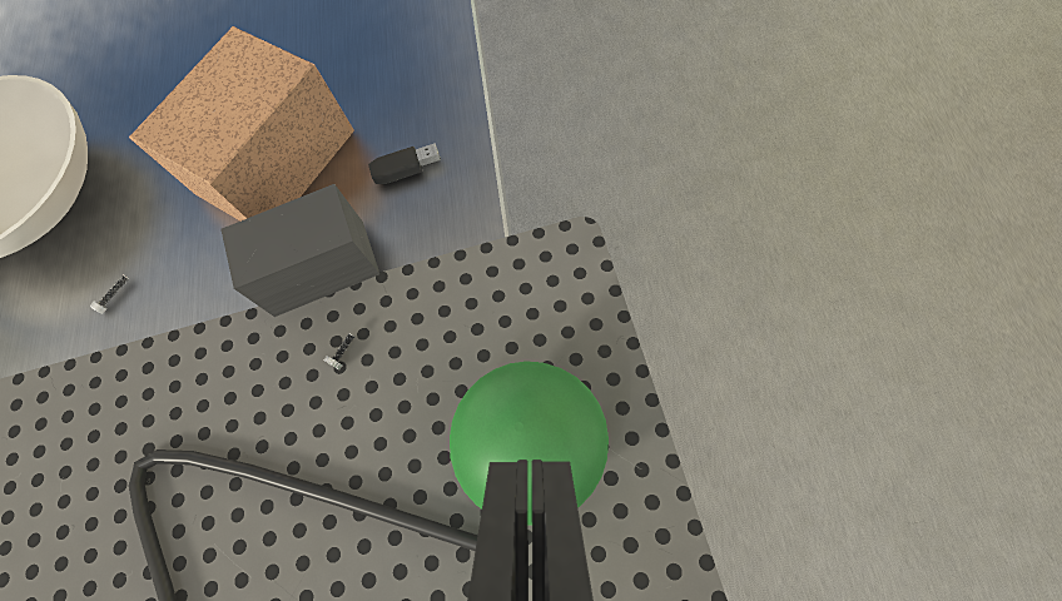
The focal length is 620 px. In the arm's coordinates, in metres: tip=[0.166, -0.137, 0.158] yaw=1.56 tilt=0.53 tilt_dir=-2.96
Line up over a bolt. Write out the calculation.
Bolt: pixel (340, 352)
Going straight down, the gripper lands at: (566, 526)
Offset right in the picture ≈ -0.113 m
Offset up in the picture ≈ 0.085 m
Picture right, in the arm's axes = (cos(yaw), sin(yaw)) = (cos(1.56), sin(1.56)) = (0.011, 1.000)
Picture up, in the arm's axes = (-sin(yaw), cos(yaw)) = (-1.000, 0.011)
Move = offset right × picture right + offset up × picture up = -0.113 × (0.011, 1.000) + 0.085 × (-1.000, 0.011) = (-0.086, -0.112) m
Target = tip + move = (0.166, -0.137) + (-0.086, -0.112) = (0.080, -0.249) m
Length of the move = √((-0.086)² + (-0.112)²) = 0.141 m
Lined up to begin with (within 0.02 m)? 0.141 ≥ 0.02, so no
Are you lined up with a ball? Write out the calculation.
Ball: pixel (529, 427)
Going straight down, the gripper lands at: (566, 526)
Offset right in the picture ≈ -0.009 m
Offset up in the picture ≈ 0.033 m
Picture right, in the arm's axes = (cos(yaw), sin(yaw)) = (cos(1.56), sin(1.56)) = (0.011, 1.000)
Picture up, in the arm's axes = (-sin(yaw), cos(yaw)) = (-1.000, 0.011)
Move = offset right × picture right + offset up × picture up = -0.009 × (0.011, 1.000) + 0.033 × (-1.000, 0.011) = (-0.033, -0.009) m
Target = tip + move = (0.166, -0.137) + (-0.033, -0.009) = (0.133, -0.146) m
Length of the move = √((-0.033)² + (-0.009)²) = 0.034 m
Lined up (within 0.02 m)? 0.034 ≥ 0.02, so no
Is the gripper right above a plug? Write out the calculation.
Plug: pixel (402, 163)
Going straight down, the gripper lands at: (566, 526)
Offset right in the picture ≈ -0.087 m
Offset up in the picture ≈ 0.194 m
Picture right, in the arm's axes = (cos(yaw), sin(yaw)) = (cos(1.56), sin(1.56)) = (0.011, 1.000)
Picture up, in the arm's axes = (-sin(yaw), cos(yaw)) = (-1.000, 0.011)
Move = offset right × picture right + offset up × picture up = -0.087 × (0.011, 1.000) + 0.194 × (-1.000, 0.011) = (-0.195, -0.085) m
Target = tip + move = (0.166, -0.137) + (-0.195, -0.085) = (-0.029, -0.222) m
Length of the move = √((-0.195)² + (-0.085)²) = 0.213 m
Lined up (within 0.02 m)? 0.213 ≥ 0.02, so no
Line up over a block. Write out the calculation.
Block: pixel (299, 252)
Going straight down, the gripper lands at: (566, 526)
Offset right in the picture ≈ -0.123 m
Offset up in the picture ≈ 0.126 m
Picture right, in the arm's axes = (cos(yaw), sin(yaw)) = (cos(1.56), sin(1.56)) = (0.011, 1.000)
Picture up, in the arm's axes = (-sin(yaw), cos(yaw)) = (-1.000, 0.011)
Move = offset right × picture right + offset up × picture up = -0.123 × (0.011, 1.000) + 0.126 × (-1.000, 0.011) = (-0.127, -0.122) m
Target = tip + move = (0.166, -0.137) + (-0.127, -0.122) = (0.039, -0.259) m
Length of the move = √((-0.127)² + (-0.122)²) = 0.176 m
Lined up to begin with (within 0.02 m)? 0.176 ≥ 0.02, so no
